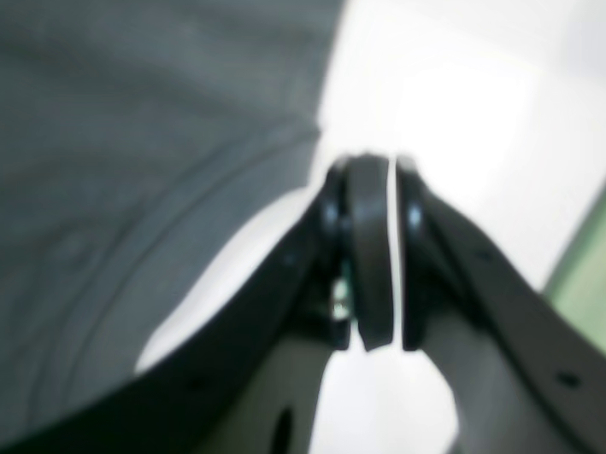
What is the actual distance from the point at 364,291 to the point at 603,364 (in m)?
0.05

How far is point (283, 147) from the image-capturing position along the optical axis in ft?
0.60

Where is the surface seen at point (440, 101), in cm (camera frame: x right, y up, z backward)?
(6.3, 5.8, -20.6)

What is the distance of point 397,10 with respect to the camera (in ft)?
0.61

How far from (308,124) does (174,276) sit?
7.5 cm

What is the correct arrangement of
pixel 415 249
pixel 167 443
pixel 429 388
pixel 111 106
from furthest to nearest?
1. pixel 429 388
2. pixel 111 106
3. pixel 415 249
4. pixel 167 443

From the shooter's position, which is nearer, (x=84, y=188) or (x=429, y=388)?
(x=84, y=188)

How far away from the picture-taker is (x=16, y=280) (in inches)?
6.37

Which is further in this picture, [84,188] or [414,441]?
[414,441]

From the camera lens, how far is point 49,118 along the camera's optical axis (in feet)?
0.50

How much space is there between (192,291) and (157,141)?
56 millimetres

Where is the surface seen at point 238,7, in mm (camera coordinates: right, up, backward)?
(-21, 74, -163)

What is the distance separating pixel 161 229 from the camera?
6.87 inches

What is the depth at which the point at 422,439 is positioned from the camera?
0.889 ft

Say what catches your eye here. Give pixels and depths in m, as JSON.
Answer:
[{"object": "t-shirt", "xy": [55, 84], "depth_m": 0.151}, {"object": "table", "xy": [508, 84], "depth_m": 0.220}]

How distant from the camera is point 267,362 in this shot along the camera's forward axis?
0.217ft

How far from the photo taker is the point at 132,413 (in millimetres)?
56

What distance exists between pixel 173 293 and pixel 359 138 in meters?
0.09
